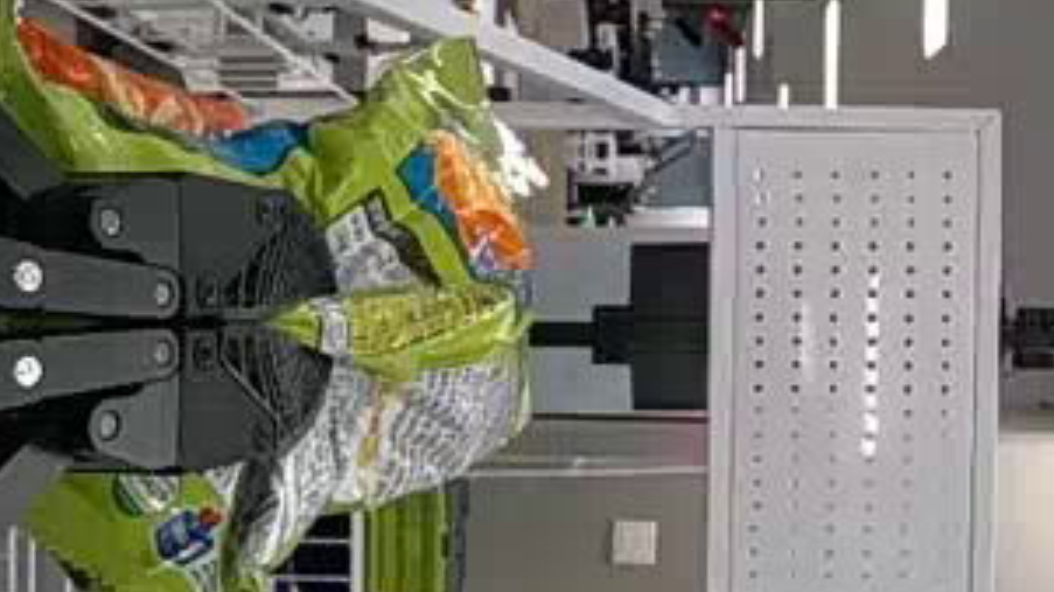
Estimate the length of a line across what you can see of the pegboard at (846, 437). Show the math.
Real size ≈ 18.4 cm
Edges: (716, 437), (992, 437)
Apparent size = 992 - 716 = 276 px
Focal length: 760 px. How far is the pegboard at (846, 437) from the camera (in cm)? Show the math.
Distance = focal length · real size / apparent size = 760 · 18.4 / 276 = 50.7 cm
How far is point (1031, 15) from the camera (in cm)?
297.1
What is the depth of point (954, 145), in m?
0.494
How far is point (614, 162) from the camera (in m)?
10.122
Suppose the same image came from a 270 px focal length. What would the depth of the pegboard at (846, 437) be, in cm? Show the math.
Distance = focal length · real size / apparent size = 270 · 18.4 / 276 = 18.0 cm
